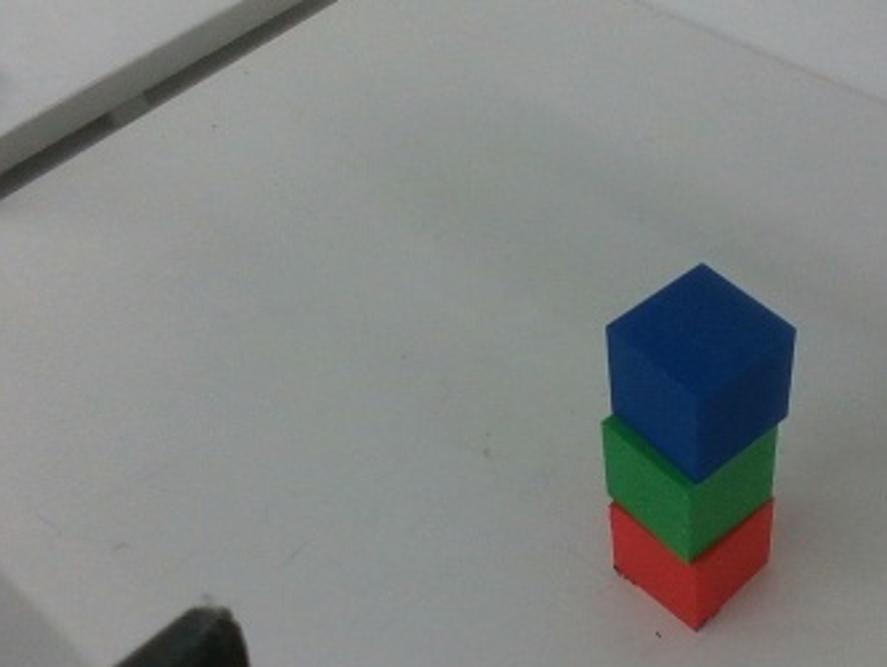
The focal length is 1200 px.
To slide the green cube at (689, 511) toward the centre of the photo, which side of it should you push on, left or right?
[1] right
[2] left
-> 1
Suppose the image is rotated 180 degrees. Which of the blue cube at (699, 344) or the green cube at (689, 511) would end up nearer the top edge?
[1] the green cube
[2] the blue cube
-> 1
Rotating the image by a full turn, which half holds the green cube at (689, 511), right or left?
[1] left
[2] right
-> 2
